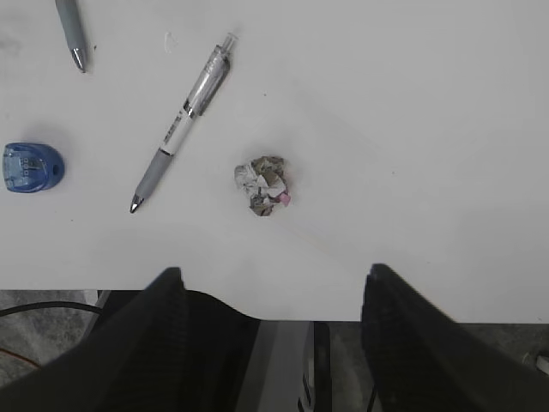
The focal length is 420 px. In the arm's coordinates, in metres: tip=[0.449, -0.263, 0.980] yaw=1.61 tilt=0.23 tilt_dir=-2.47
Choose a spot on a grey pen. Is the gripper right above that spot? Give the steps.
Grey pen: at (218, 64)
Going straight down, the gripper lands at: (303, 162)
Error right in the picture: about -0.061 m
Error up in the picture: about 0.068 m
Picture right, in the arm's axes = (cos(yaw), sin(yaw)) = (cos(1.61), sin(1.61)) = (-0.039, 0.999)
Picture up, in the arm's axes = (-sin(yaw), cos(yaw)) = (-0.999, -0.039)
Move = error right * picture right + error up * picture up = -0.061 * (-0.039, 0.999) + 0.068 * (-0.999, -0.039) = (-0.066, -0.064) m
Goal = tip + move = (0.449, -0.263) + (-0.066, -0.064) = (0.383, -0.327) m
Length of the move = sqrt((-0.066)^2 + (-0.064)^2) = 0.092 m
Lined up (within 0.02 m)? 0.092 >= 0.02, so no
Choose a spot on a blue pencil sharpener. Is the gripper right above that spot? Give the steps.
Blue pencil sharpener: at (33, 165)
Going straight down, the gripper lands at: (303, 162)
Error right in the picture: about -0.198 m
Error up in the picture: about -0.004 m
Picture right, in the arm's axes = (cos(yaw), sin(yaw)) = (cos(1.61), sin(1.61)) = (-0.039, 0.999)
Picture up, in the arm's axes = (-sin(yaw), cos(yaw)) = (-0.999, -0.039)
Move = error right * picture right + error up * picture up = -0.198 * (-0.039, 0.999) + (-0.004) * (-0.999, -0.039) = (0.012, -0.198) m
Goal = tip + move = (0.449, -0.263) + (0.012, -0.198) = (0.461, -0.461) m
Length of the move = sqrt(0.012^2 + (-0.198)^2) = 0.198 m
Lined up (within 0.02 m)? 0.198 >= 0.02, so no
